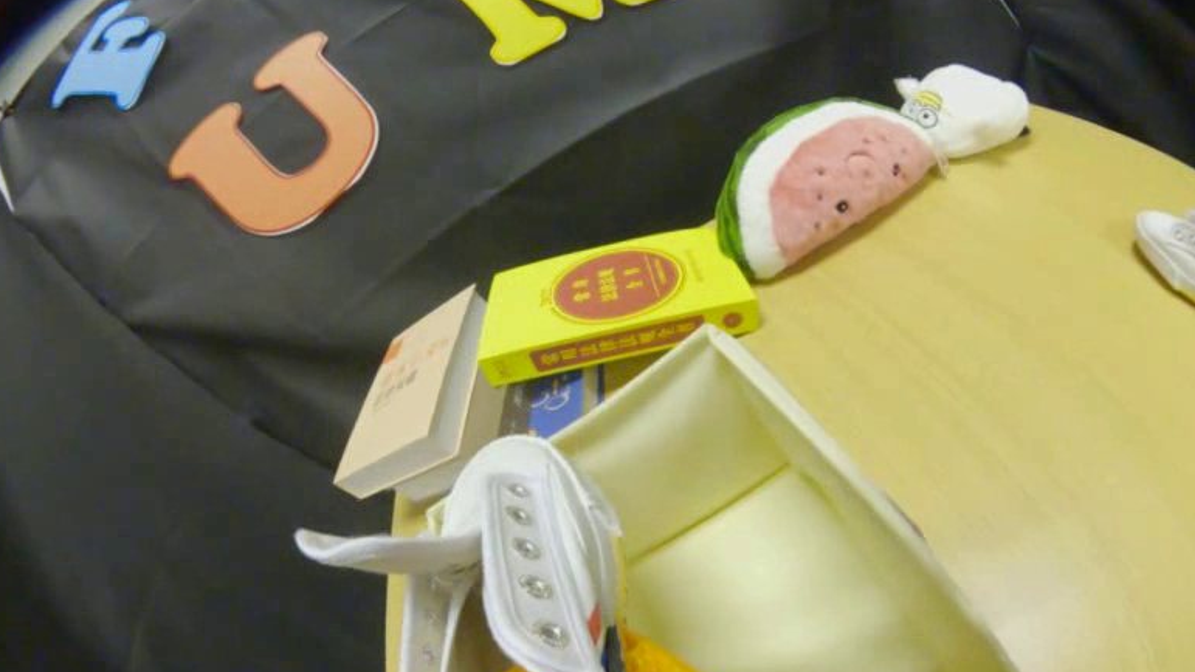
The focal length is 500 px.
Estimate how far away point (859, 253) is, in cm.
46.1
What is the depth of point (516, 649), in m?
0.107
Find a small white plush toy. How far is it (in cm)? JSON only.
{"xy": [963, 104], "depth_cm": 36.3}
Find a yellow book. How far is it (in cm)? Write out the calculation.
Pixel: (611, 302)
Endpoints: (483, 330), (742, 274)
Size in pixels = sqrt((742 - 483)^2 + (330 - 274)^2) = 265 px
Actual size ≈ 26.2 cm
Depth = focal length * actual size / size in pixels = 500 * 26.2 / 265 = 49.4 cm
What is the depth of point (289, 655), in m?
0.592
